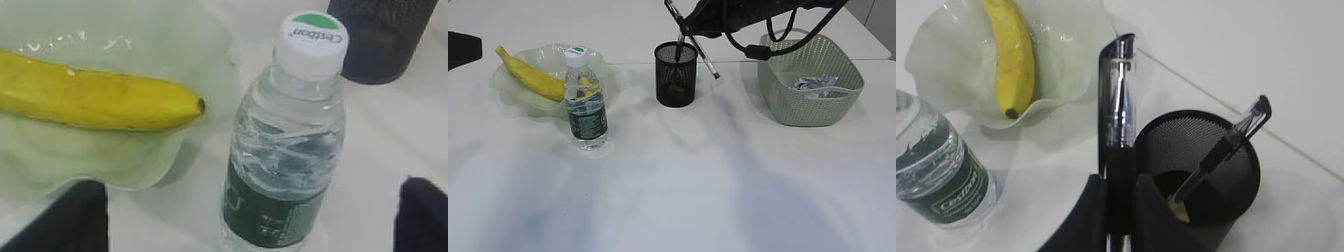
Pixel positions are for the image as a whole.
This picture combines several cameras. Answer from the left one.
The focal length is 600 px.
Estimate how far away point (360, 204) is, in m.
0.42
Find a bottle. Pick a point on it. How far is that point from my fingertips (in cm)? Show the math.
Where the fingertips would meet: pixel (254, 222), depth ≈ 12.0 cm
Bottle: pixel (287, 156), depth ≈ 30.0 cm
Ahead = object depth − fingertip depth = 30.0 − 12.0 = 18.0 cm
Right of the fingertips ≈ 2.0 cm
Down from the fingertips ≈ 1.4 cm
Distance = √(ahead² + right² + down²) = √(18.0² + 2.0² + 1.4²) = 18.2 cm
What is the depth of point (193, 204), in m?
0.41
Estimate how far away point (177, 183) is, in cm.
41.6
